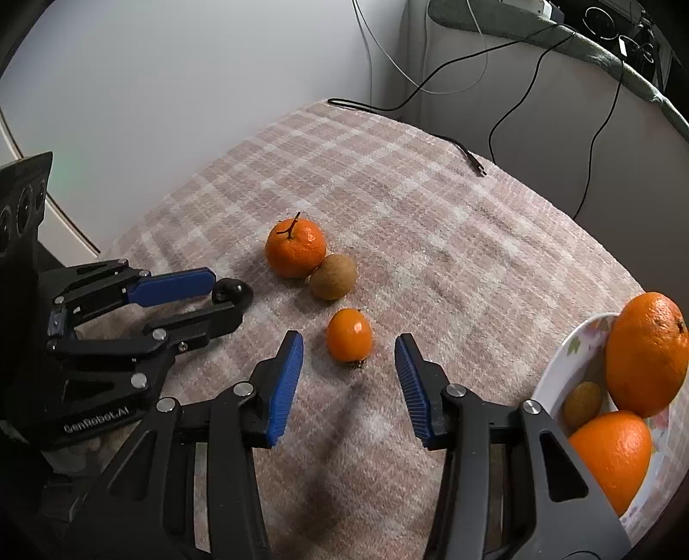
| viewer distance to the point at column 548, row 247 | 17.2 cm. |
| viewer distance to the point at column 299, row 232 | 15.4 cm. |
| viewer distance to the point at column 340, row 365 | 14.0 cm. |
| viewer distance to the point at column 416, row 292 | 16.1 cm. |
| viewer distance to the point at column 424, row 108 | 47.1 cm. |
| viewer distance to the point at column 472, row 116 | 40.8 cm. |
